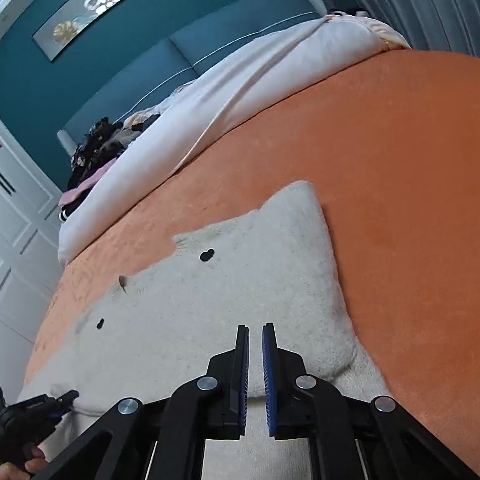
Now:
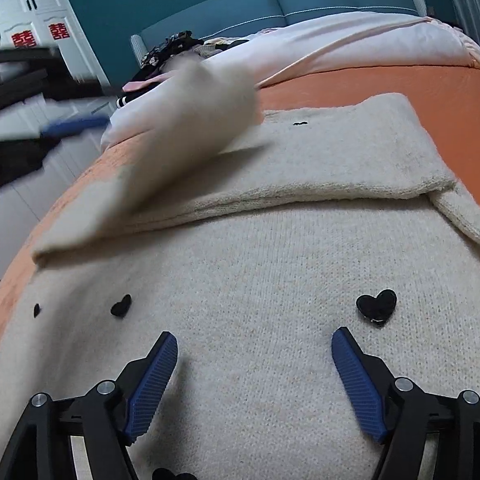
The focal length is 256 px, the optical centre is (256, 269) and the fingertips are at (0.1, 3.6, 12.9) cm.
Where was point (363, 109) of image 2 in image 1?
[261, 225]
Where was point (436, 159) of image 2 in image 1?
[327, 334]
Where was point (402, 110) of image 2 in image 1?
[297, 225]
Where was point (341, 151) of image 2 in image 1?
[234, 322]
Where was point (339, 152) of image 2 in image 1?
[233, 324]
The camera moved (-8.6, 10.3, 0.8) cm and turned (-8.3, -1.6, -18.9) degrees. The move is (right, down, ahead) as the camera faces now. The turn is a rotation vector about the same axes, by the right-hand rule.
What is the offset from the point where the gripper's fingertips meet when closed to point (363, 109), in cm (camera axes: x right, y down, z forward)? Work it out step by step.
Match in image 1: (261, 225)
Lens distortion: too large to triangulate
Depth by eye ≈ 22.3 cm
Right of the camera ≈ 11.9 cm
Down from the camera ≈ -17.7 cm
Offset = (right, down, depth) - fingertips = (11.9, -17.7, 22.3) - (0.1, 3.6, 12.9) = (11.8, -21.3, 9.4) cm
Would the fingertips close on that exact spot? no
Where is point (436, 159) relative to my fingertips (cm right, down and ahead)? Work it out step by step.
Match in image 1: (327, 334)
Lens distortion: too large to triangulate
Depth by eye ≈ 14.0 cm
Right of the camera ≈ 13.3 cm
Down from the camera ≈ -8.1 cm
Offset = (right, down, depth) - fingertips = (13.3, -8.1, 14.0) - (0.1, 3.6, 12.9) = (13.2, -11.7, 1.1) cm
Would the fingertips close on that exact spot? no
